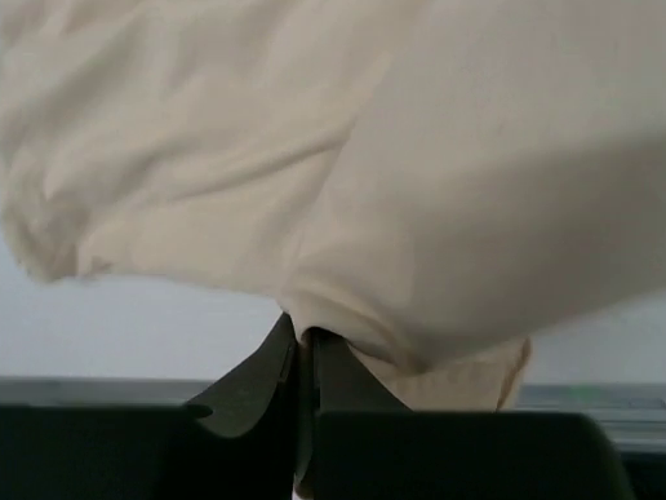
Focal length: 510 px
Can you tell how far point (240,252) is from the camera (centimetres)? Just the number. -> 35.8
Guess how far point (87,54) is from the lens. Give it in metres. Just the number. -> 0.353
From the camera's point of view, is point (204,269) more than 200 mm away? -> yep
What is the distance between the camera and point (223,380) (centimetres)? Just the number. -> 9.0
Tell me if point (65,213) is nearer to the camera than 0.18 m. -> nope
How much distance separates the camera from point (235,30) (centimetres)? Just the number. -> 32.8
